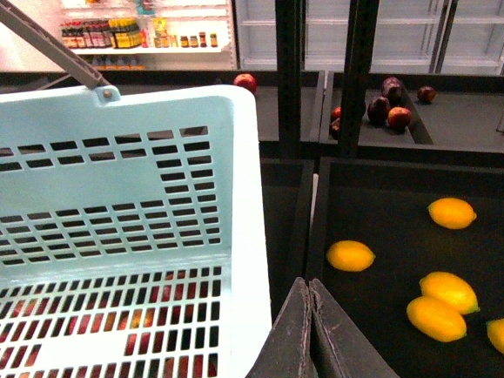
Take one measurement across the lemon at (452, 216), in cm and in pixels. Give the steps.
Actual size ≈ 6.9 cm
Opposite edges: (452, 198), (452, 229)
Size in the image = 229 − 198 = 31 px
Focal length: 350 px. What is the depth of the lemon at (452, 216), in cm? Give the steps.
Distance from the camera = focal length × actual size / size in the image = 350 × 6.9 / 31 = 77.9 cm
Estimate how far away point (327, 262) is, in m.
0.656
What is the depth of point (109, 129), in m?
0.303
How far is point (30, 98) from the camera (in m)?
0.284
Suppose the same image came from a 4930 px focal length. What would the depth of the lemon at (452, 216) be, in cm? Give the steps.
Distance from the camera = focal length × actual size / size in the image = 4930 × 6.9 / 31 = 1097.3 cm
